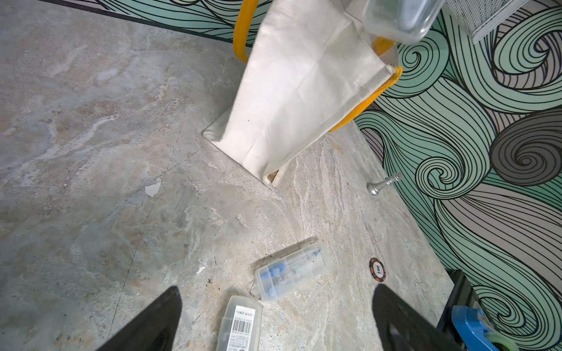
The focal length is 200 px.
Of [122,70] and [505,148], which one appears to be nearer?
[122,70]

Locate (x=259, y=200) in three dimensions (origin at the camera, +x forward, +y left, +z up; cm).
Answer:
(31.7, 2.9, -3.3)

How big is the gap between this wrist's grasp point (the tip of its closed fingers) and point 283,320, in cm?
20.4

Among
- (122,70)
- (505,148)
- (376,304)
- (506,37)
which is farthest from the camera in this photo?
(505,148)

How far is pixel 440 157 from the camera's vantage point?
53.2 cm

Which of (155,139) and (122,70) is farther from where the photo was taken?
(122,70)

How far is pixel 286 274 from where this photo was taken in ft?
0.871

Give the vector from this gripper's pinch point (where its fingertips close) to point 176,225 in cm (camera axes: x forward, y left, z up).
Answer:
(14.9, 12.5, -0.3)

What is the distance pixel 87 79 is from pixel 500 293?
0.936 meters

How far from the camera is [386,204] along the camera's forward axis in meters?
0.499

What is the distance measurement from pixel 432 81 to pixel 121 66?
68.0cm

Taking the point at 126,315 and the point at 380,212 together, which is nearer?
the point at 126,315

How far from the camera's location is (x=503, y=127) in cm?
43.5

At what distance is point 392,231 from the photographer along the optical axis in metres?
0.460

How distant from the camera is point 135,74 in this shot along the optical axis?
12.07 inches

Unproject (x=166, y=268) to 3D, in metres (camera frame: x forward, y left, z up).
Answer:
(0.221, 0.124, -0.094)

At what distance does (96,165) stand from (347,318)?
394mm

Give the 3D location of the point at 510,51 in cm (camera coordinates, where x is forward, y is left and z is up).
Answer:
(40.3, -47.9, 24.6)

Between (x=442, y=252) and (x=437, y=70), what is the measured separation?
0.467 m

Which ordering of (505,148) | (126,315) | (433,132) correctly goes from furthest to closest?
(433,132), (505,148), (126,315)

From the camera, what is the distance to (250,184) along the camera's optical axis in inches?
12.67

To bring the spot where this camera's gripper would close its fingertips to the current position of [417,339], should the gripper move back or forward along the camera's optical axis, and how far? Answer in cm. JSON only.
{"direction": "back", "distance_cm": 3.1}

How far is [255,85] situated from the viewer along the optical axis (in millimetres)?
241

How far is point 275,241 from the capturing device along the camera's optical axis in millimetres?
302

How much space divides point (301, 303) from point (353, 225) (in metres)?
0.189

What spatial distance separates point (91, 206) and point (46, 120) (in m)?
0.113

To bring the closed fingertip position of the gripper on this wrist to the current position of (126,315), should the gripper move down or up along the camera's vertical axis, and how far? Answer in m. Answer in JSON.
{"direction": "down", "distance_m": 0.072}
